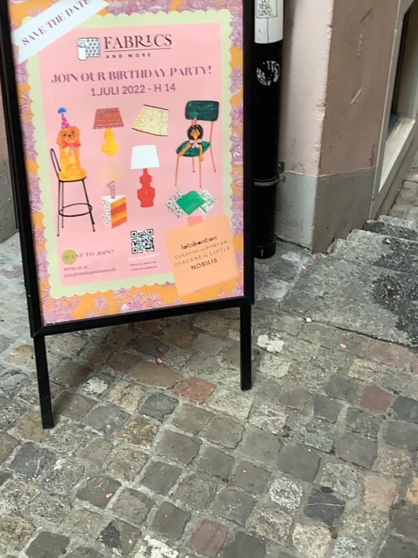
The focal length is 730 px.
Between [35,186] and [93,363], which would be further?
[93,363]

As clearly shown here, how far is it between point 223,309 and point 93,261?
0.72m

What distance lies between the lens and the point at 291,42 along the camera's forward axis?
234cm

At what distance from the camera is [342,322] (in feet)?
8.14

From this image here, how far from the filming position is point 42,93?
5.67 feet

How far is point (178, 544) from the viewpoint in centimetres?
170

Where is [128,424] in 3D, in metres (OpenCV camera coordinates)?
(-0.23, 0.40, 2.02)

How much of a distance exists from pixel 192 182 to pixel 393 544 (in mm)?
1007

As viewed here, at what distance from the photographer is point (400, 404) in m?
2.16

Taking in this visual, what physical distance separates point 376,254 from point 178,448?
1.33 metres

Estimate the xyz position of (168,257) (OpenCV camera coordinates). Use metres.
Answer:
(-0.11, -0.06, 1.96)

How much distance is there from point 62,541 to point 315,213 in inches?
63.8

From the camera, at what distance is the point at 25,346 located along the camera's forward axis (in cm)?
226

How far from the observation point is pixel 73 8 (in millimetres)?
1693

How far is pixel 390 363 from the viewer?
2315 mm

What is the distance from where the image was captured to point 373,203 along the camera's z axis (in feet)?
12.7

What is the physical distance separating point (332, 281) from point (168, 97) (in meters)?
1.11

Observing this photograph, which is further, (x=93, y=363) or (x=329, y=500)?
(x=93, y=363)

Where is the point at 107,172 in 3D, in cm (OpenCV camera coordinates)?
(-26, -27, 184)

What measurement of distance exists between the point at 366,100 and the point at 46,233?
72.2 inches
